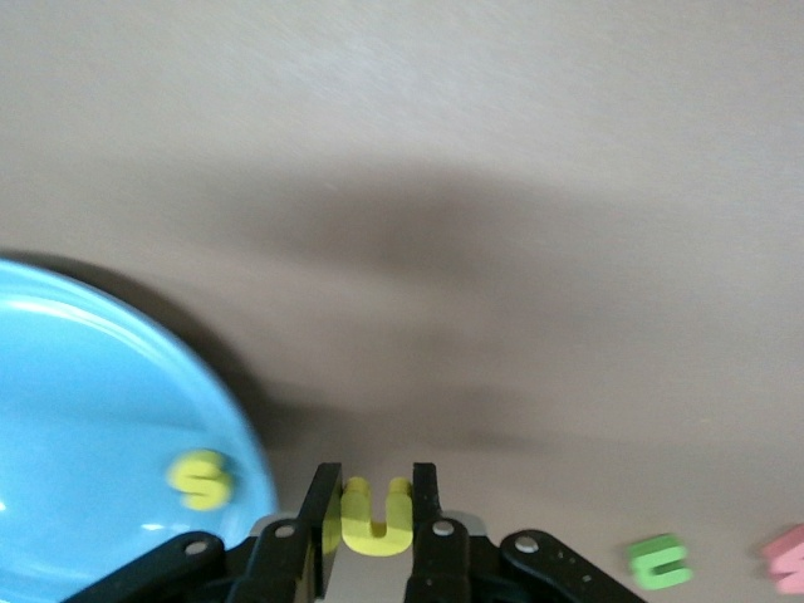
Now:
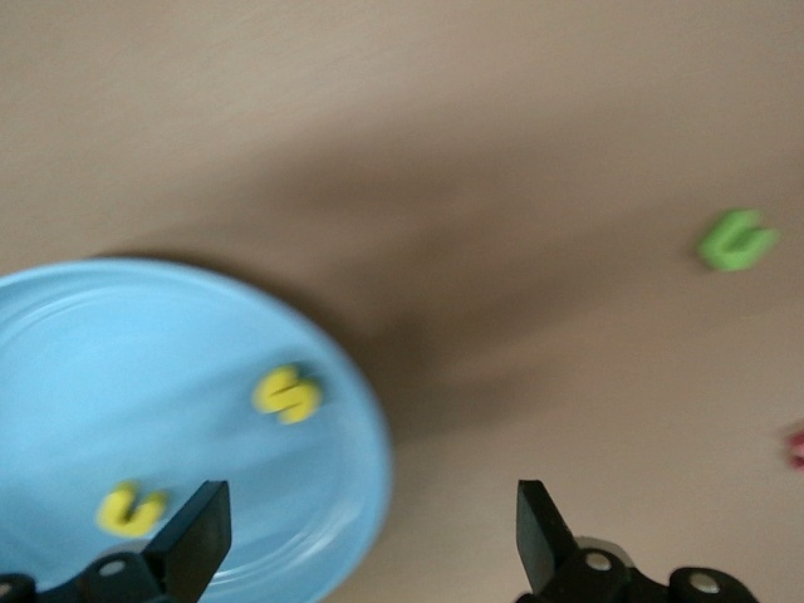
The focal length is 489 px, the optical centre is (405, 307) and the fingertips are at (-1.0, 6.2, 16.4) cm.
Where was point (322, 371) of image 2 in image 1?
[241, 472]
